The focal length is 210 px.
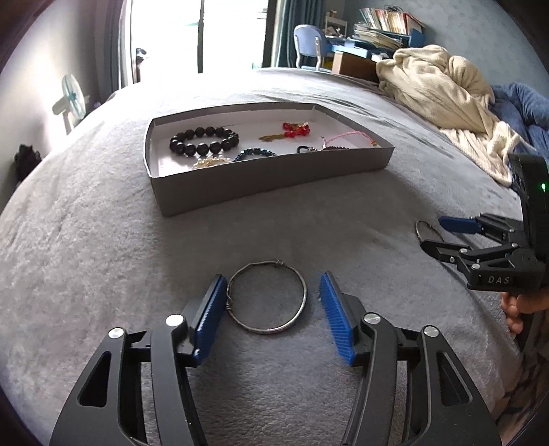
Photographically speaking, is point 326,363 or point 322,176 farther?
point 322,176

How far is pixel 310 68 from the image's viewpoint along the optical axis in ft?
4.17

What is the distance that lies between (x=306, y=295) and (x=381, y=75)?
140.0 cm

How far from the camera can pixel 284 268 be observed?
0.13 metres

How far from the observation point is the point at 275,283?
124 mm

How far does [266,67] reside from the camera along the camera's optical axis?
79.99 inches

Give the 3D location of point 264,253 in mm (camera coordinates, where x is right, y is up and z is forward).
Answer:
(-7, -18, 141)

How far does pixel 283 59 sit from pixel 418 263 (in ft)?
8.23

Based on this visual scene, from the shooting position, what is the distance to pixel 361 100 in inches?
27.21

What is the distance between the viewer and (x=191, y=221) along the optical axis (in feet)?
0.50

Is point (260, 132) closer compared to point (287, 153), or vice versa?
point (287, 153)

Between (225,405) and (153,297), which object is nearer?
(225,405)

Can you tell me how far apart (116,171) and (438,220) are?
0.40 meters

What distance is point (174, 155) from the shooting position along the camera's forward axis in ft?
0.73

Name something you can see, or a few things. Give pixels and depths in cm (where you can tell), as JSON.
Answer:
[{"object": "grey tray", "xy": [274, 181], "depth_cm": 18.4}, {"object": "cream blanket", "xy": [442, 92]}, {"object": "silver wire bangle", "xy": [267, 300]}, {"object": "chair", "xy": [308, 45]}, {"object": "black bead bracelet", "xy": [203, 140]}]

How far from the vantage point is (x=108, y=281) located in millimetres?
105

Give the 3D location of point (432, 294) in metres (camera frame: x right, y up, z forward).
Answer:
(0.116, -0.050, 0.118)
